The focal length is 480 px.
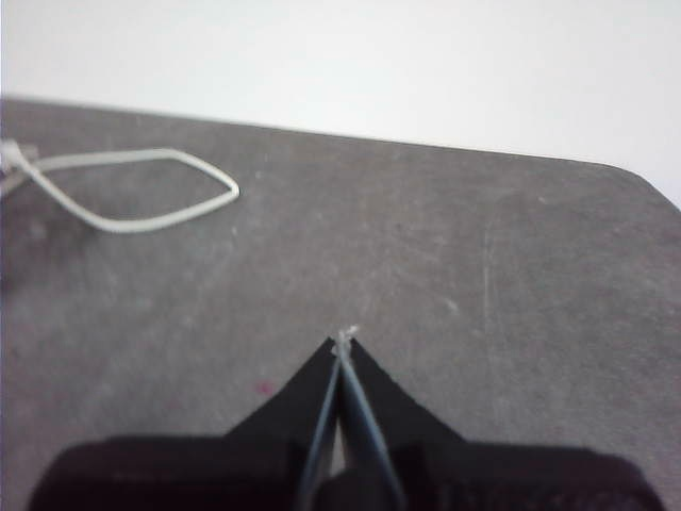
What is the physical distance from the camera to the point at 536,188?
655 millimetres

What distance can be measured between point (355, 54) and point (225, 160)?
24.9 centimetres

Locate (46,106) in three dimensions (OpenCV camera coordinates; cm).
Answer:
(-45.1, -21.9, 71.7)

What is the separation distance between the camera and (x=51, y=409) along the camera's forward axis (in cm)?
27.4

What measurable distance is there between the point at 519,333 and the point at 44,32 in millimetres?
760

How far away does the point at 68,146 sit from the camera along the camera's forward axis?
0.598 metres

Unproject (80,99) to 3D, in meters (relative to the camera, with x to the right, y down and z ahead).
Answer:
(-0.417, -0.240, 0.748)

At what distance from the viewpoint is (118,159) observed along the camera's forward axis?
582 mm

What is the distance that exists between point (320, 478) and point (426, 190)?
539 millimetres

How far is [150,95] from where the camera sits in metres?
0.739

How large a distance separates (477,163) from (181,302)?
0.502 meters

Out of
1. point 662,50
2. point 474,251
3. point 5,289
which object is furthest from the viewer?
point 662,50

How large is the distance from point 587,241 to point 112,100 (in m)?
0.702

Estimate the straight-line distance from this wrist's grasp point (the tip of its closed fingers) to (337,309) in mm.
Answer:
250

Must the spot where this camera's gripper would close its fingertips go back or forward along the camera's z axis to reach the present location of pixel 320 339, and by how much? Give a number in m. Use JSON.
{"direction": "forward", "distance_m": 0.217}

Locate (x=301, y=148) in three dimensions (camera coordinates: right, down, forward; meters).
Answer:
(-0.068, -0.152, 0.688)

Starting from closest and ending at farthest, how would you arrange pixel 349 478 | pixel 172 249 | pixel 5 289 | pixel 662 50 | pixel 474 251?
pixel 349 478 < pixel 5 289 < pixel 172 249 < pixel 474 251 < pixel 662 50

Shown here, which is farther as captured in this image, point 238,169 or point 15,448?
point 238,169

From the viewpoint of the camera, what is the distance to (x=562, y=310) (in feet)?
1.367

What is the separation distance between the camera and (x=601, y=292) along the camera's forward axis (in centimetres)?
44.9

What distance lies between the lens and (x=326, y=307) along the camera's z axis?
0.383 metres

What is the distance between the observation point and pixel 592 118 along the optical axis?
72.8 centimetres

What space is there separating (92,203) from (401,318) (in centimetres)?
33.2

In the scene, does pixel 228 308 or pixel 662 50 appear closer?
pixel 228 308

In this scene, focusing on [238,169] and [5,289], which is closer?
[5,289]

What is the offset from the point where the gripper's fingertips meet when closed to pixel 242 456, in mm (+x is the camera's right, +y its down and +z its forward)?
(-12, -3, -79)

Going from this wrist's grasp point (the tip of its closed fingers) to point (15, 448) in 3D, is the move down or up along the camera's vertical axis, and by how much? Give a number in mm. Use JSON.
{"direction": "down", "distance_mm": 76}
